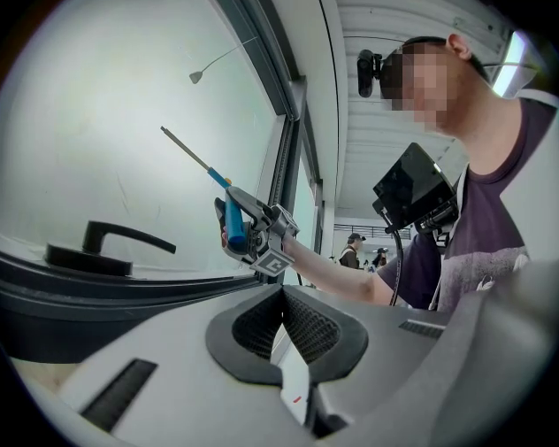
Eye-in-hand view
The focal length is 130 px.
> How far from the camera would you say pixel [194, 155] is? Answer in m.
0.244
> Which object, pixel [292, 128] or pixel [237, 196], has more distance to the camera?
pixel [292, 128]
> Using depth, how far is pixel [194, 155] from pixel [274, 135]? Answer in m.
0.434
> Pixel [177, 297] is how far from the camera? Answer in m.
0.162
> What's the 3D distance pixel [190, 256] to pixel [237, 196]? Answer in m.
0.168
